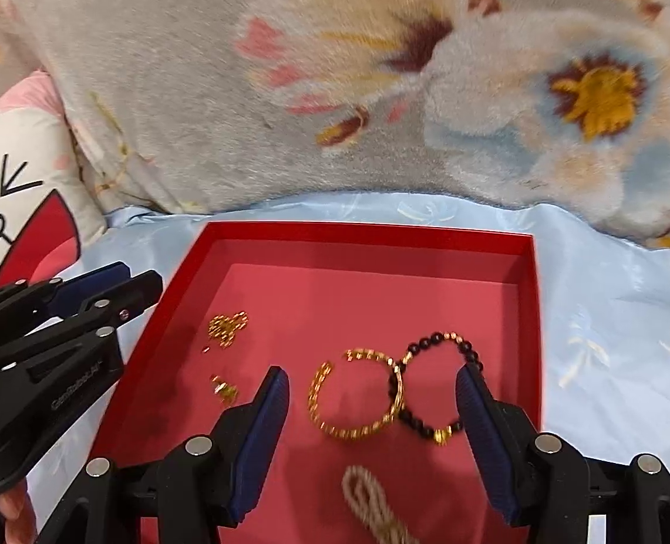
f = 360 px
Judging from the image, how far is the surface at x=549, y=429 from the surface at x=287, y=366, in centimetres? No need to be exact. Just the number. 17
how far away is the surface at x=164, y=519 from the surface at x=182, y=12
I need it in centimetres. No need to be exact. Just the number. 32
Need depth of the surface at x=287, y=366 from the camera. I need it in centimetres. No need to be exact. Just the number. 24
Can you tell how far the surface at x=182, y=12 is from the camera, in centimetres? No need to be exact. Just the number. 22
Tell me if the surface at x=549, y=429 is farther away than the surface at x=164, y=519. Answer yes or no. Yes
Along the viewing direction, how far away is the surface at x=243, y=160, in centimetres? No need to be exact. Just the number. 35
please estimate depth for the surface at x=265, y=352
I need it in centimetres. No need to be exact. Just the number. 25
